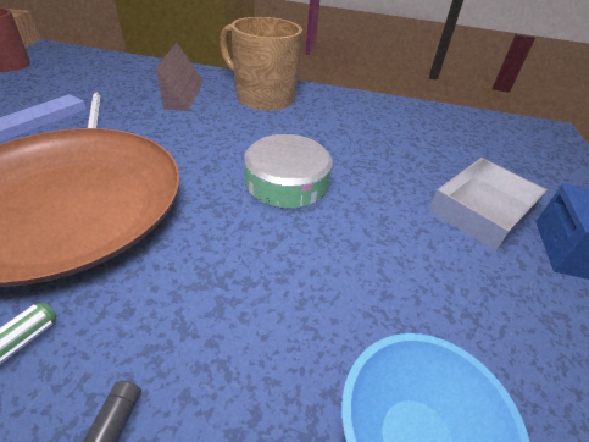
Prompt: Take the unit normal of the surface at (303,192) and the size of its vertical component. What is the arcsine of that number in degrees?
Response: 0°

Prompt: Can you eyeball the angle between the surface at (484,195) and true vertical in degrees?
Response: 90°

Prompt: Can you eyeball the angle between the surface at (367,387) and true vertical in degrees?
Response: 37°

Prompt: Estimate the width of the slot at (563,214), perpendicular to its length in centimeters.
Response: 1.1 centimetres

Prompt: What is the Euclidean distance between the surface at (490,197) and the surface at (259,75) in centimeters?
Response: 30.5 centimetres

